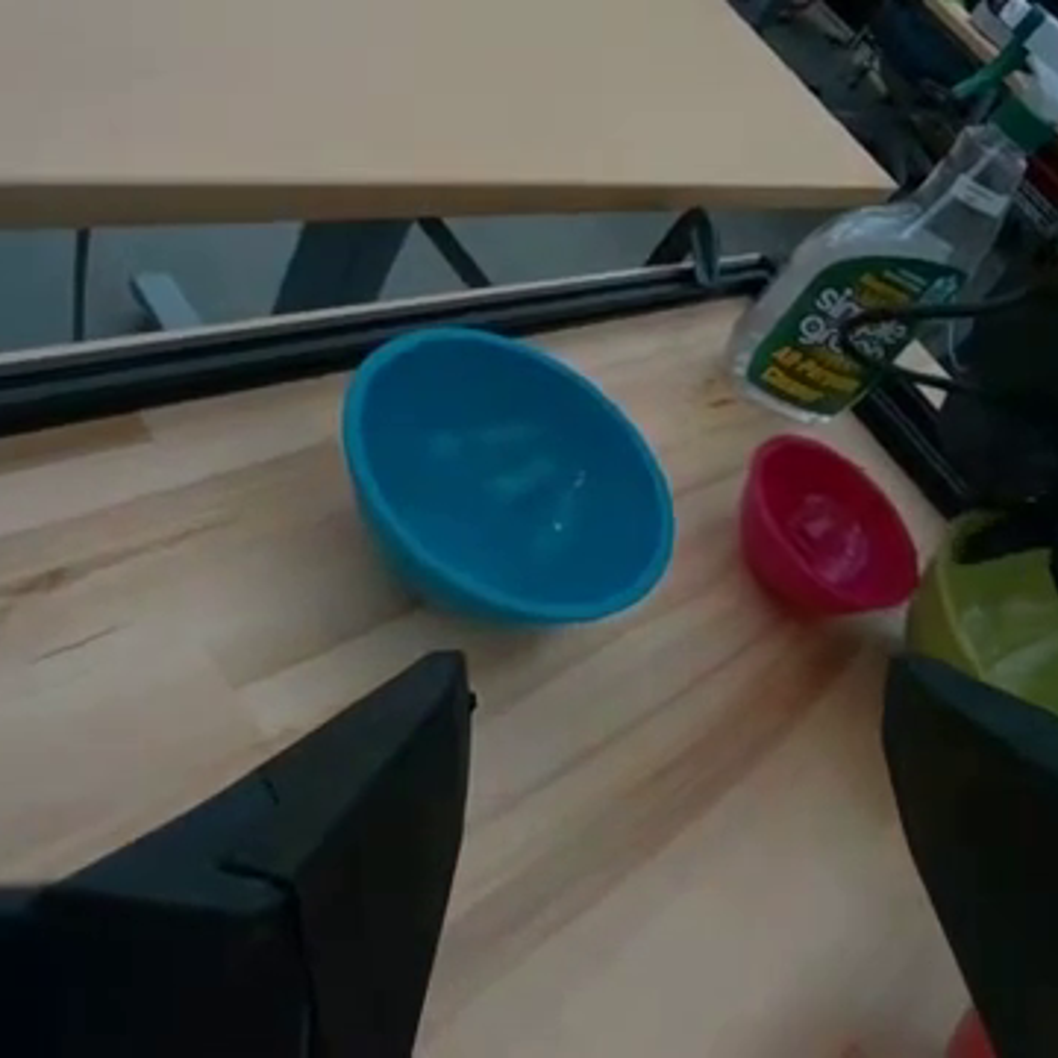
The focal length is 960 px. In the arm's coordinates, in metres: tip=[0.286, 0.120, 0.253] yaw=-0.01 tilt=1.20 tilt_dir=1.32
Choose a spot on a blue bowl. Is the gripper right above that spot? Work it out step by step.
Blue bowl: at (506, 471)
Where the gripper would land: below the picture
Error right in the picture ≈ 0.057 m
Error up in the picture ≈ 0.282 m
Picture right, in the arm's axes = (cos(yaw), sin(yaw)) = (cos(-0.01), sin(-0.01)) = (1.000, -0.010)
Picture up, in the arm's axes = (-sin(yaw), cos(yaw)) = (0.010, 1.000)
Move = error right × picture right + error up × picture up = 0.057 × (1.000, -0.010) + 0.282 × (0.010, 1.000) = (0.060, 0.281) m
Target = tip + move = (0.286, 0.120) + (0.060, 0.281) = (0.346, 0.401) m
Length of the move = √(0.060² + 0.281²) = 0.287 m
Lined up (within 0.02 m)? 0.287 ≥ 0.02, so no
